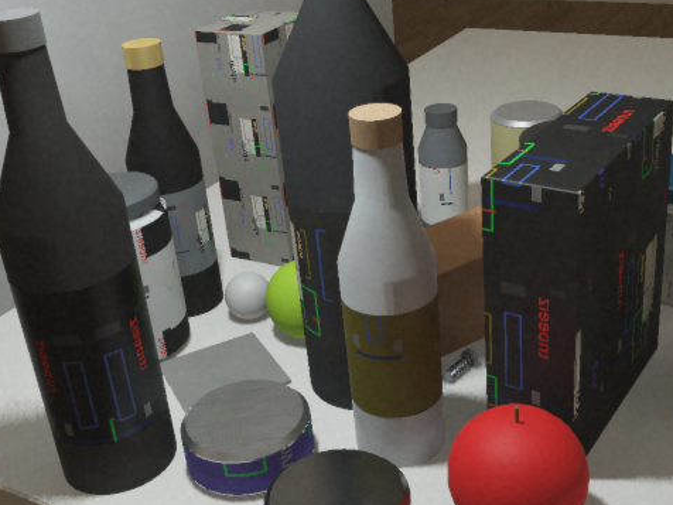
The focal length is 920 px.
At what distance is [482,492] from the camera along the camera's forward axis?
0.49m

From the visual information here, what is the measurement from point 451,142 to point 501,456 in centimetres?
40.3

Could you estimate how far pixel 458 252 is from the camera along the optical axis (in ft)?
2.28

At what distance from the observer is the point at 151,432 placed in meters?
0.60

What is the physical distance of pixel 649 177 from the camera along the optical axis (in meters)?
0.58

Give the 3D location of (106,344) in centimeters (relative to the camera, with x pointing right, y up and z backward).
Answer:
(-13.7, -5.5, -55.4)

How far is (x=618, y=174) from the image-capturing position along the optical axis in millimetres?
527

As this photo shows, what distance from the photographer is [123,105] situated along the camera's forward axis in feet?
3.69

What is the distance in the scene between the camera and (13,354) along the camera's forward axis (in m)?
0.77

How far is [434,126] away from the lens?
0.83 m

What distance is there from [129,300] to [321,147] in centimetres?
14.9

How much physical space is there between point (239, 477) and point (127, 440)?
0.248 ft

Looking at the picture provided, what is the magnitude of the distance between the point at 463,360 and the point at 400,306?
0.16 m

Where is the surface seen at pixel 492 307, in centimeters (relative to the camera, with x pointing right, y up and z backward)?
(9.4, -3.3, -54.7)

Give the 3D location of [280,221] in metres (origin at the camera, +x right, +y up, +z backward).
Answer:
(-0.050, 0.028, -0.833)

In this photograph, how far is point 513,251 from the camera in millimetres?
520

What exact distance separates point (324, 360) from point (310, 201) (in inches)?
4.83
